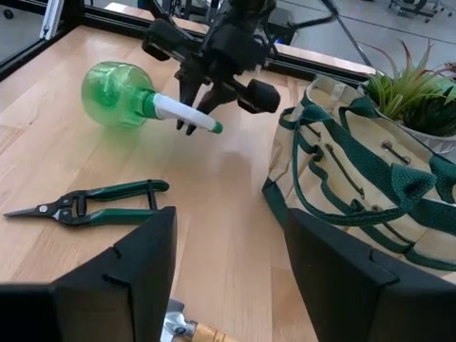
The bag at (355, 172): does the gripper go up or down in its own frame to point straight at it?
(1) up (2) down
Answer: 2
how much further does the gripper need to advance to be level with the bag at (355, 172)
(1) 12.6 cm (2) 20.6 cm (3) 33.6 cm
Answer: 1
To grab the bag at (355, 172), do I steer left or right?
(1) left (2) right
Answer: 2
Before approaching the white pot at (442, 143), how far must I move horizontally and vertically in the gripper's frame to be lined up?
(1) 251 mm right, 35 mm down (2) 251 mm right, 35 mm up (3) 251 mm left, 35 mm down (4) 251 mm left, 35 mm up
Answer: 1
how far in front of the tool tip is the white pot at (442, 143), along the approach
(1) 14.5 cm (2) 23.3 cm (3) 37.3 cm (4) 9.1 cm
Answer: 2
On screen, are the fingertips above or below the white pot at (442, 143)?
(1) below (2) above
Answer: 1
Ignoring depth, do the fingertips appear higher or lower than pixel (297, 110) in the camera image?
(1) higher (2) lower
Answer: 2
